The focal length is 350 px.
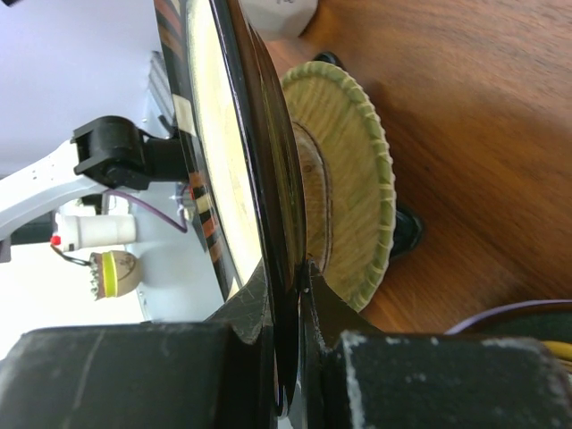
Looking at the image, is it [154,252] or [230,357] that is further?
[154,252]

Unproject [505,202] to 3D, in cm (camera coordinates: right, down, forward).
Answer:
(11.3, -0.9, 18.6)

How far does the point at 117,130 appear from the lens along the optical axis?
1.452ft

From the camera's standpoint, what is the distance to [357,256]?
20.2cm

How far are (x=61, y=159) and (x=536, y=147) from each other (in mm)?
503

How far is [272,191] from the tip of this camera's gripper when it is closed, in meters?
0.06

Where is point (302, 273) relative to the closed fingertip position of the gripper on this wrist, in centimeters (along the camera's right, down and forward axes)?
(0.5, 0.0, -3.0)

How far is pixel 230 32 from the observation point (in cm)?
8.4

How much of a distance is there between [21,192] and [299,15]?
41.6cm

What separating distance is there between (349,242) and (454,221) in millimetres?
64

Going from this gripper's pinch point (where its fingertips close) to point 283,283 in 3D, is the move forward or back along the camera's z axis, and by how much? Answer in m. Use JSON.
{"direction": "back", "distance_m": 0.053}

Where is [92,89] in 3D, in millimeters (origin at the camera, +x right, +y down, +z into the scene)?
(-388, -252, 672)

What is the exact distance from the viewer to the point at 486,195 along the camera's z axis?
194mm

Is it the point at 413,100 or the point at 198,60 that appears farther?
the point at 413,100

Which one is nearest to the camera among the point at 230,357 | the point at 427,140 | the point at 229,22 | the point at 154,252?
the point at 230,357

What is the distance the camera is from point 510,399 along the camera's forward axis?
1.16 inches

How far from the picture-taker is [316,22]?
0.30m

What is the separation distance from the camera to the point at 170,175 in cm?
49.9

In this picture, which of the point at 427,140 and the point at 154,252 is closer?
the point at 427,140

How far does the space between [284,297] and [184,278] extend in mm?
550

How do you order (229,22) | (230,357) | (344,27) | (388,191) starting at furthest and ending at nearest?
(344,27), (388,191), (229,22), (230,357)

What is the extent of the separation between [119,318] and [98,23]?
77.2 centimetres

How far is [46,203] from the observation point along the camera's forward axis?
46.8cm

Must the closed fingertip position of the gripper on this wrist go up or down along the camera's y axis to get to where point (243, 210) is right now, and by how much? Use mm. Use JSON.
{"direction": "up", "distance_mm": 23}

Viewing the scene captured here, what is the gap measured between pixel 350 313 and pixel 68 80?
2.481ft

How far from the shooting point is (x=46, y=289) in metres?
1.83

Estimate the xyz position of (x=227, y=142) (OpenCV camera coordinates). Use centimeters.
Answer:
(-3.5, -4.2, 18.9)
